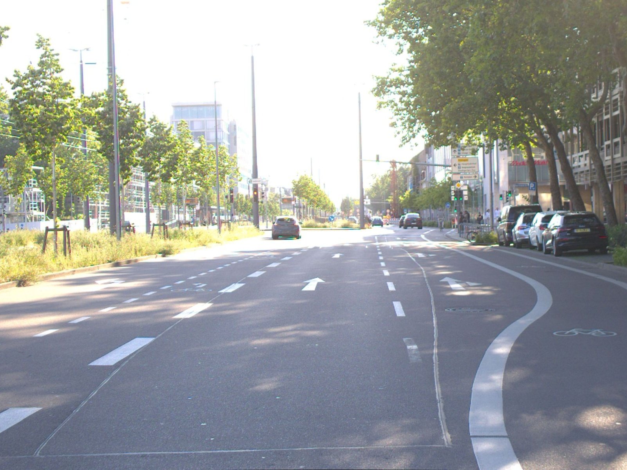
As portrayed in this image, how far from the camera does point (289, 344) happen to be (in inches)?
628

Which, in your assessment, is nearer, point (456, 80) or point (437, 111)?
point (456, 80)

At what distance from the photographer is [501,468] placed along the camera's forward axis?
8.22 meters

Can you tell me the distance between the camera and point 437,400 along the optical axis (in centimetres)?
1118

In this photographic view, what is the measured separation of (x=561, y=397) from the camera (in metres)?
11.3

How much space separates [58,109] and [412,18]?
3538 cm

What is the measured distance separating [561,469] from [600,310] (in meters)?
13.0

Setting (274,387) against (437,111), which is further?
(437,111)

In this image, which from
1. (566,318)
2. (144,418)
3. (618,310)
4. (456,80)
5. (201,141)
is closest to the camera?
(144,418)

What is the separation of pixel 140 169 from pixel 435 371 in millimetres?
34627

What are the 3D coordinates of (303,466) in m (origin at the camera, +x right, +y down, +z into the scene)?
(-0.06, 1.43, 8.35)

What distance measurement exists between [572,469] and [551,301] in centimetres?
1492

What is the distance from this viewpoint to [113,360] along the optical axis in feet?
47.2

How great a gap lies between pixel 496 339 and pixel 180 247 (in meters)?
31.8

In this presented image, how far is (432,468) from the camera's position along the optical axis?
26.8 ft

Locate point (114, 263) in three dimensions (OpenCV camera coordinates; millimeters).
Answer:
(-5489, 772, 37081)

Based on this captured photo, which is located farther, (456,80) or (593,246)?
(456,80)

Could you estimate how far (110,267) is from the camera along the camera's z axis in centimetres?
3572

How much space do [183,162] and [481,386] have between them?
45.2m

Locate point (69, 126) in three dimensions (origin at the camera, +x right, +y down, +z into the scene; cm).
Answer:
(-642, -283, 3531)

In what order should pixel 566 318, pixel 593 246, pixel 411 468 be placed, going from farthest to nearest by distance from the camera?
1. pixel 593 246
2. pixel 566 318
3. pixel 411 468

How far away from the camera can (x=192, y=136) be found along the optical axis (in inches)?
2617

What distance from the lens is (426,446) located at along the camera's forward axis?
8940 mm
